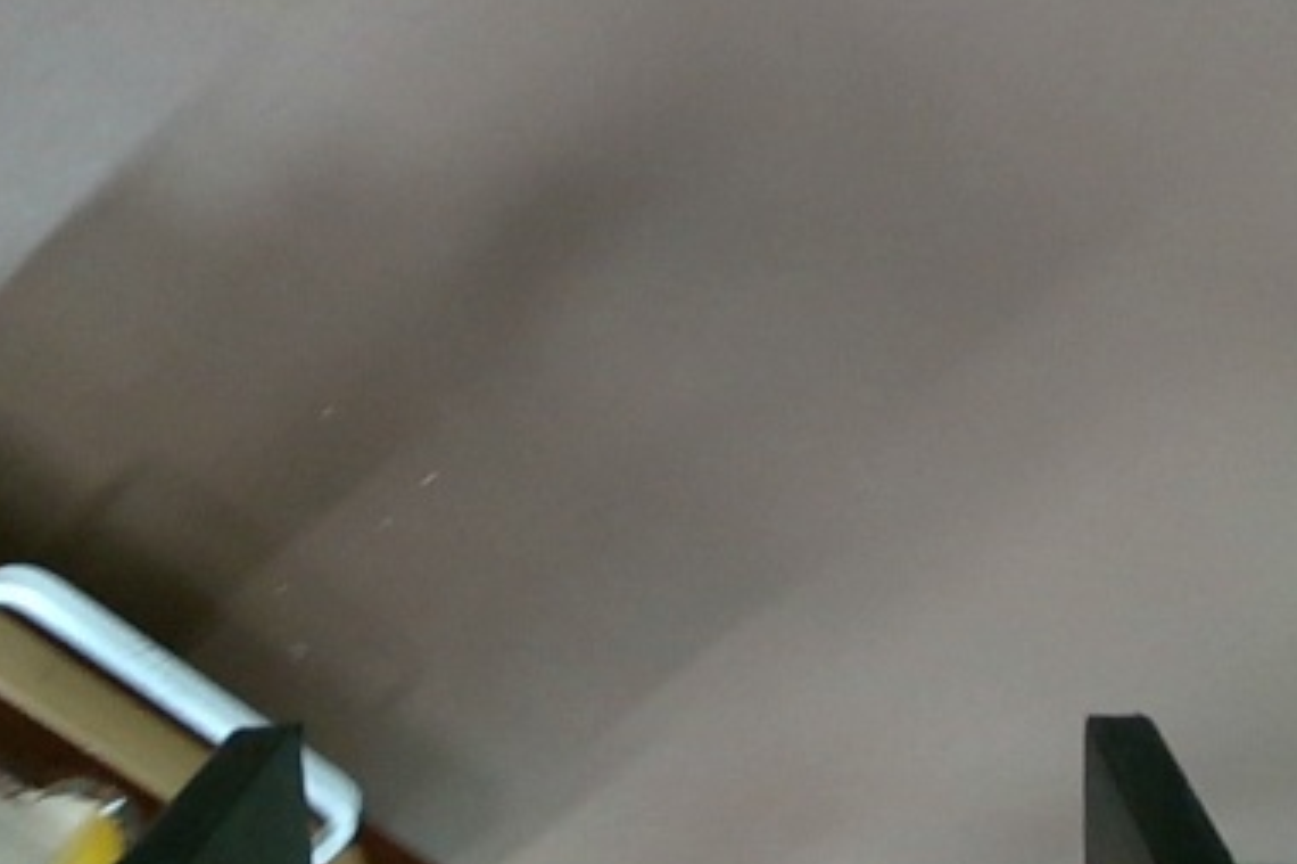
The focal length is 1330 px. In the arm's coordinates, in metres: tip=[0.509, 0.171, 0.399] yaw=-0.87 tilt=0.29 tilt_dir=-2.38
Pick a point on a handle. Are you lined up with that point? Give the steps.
Handle: at (90, 633)
Spot straight below the gripper: (728, 22)
Gap right in the picture ~ -0.228 m
Gap up in the picture ~ -0.178 m
Picture right, in the arm's axes = (cos(yaw), sin(yaw)) = (cos(-0.87), sin(-0.87)) = (0.645, -0.764)
Picture up, in the arm's axes = (-sin(yaw), cos(yaw)) = (0.764, 0.645)
Move = gap right * picture right + gap up * picture up = -0.228 * (0.645, -0.764) + (-0.178) * (0.764, 0.645) = (-0.283, 0.059) m
New position = tip + move = (0.509, 0.171) + (-0.283, 0.059) = (0.226, 0.230) m
Distance to move = sqrt((-0.283)**2 + 0.059**2) = 0.289 m
Lined up (within 0.02 m)? 0.289 >= 0.02, so no
